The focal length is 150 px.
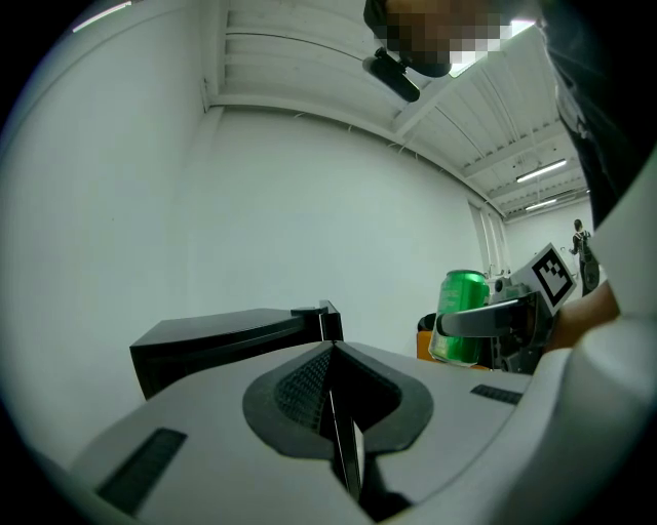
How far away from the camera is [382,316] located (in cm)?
120.7

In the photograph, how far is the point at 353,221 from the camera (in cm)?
122.4

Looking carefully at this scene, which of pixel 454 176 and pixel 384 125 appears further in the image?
pixel 454 176

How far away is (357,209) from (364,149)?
795mm

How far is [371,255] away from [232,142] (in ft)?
4.868

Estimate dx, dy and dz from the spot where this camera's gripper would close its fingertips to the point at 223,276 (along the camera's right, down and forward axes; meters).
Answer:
(-0.662, 0.035, 0.728)

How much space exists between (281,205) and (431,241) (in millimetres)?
1611

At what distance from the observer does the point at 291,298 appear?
0.973 metres

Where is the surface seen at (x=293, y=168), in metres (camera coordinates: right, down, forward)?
(-0.292, -0.740, 1.099)

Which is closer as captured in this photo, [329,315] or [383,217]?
[329,315]

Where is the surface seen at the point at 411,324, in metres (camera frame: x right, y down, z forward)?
(0.768, 0.595, 1.313)

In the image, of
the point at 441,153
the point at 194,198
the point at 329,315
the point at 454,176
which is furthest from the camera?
the point at 454,176

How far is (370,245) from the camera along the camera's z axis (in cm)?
125.2

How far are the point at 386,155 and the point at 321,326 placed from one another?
194.5 centimetres

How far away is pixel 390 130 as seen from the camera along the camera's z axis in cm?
138.7

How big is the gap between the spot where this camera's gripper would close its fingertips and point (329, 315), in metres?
0.266

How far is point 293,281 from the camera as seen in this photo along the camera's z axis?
99.4cm

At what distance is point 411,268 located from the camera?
4.578ft

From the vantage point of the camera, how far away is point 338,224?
3.841 ft

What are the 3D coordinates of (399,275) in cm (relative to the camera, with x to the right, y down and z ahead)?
(63.1, 12.1, 133.0)

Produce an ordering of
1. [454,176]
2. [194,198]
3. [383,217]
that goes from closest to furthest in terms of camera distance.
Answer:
1. [194,198]
2. [383,217]
3. [454,176]

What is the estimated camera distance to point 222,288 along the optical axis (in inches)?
32.54

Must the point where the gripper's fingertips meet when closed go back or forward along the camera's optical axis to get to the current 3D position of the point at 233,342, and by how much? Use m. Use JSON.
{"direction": "forward", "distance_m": 0.134}

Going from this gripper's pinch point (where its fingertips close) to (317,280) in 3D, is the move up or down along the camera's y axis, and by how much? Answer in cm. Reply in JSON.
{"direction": "down", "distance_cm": 7.4}

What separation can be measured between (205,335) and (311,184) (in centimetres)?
118.5

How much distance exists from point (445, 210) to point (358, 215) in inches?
59.85

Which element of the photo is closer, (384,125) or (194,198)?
(194,198)
